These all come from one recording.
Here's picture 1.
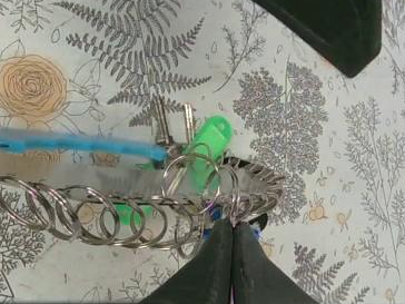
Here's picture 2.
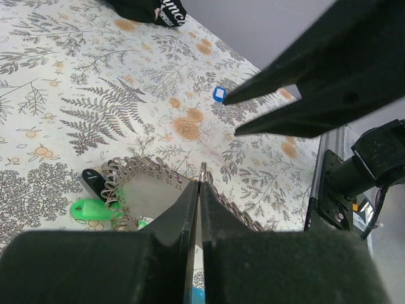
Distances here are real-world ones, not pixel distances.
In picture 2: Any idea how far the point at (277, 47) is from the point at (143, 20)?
13.8 inches.

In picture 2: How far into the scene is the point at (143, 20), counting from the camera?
20.0 inches.

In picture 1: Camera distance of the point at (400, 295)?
14.7 inches.

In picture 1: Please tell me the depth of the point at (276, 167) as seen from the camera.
13.0 inches.

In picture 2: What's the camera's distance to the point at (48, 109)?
11.3 inches.

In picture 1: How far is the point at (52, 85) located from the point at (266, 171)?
6.1 inches.

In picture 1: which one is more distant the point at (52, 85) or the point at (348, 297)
The point at (348, 297).

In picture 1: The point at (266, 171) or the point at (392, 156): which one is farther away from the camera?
The point at (392, 156).

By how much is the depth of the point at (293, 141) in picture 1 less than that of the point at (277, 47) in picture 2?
12.0 inches.

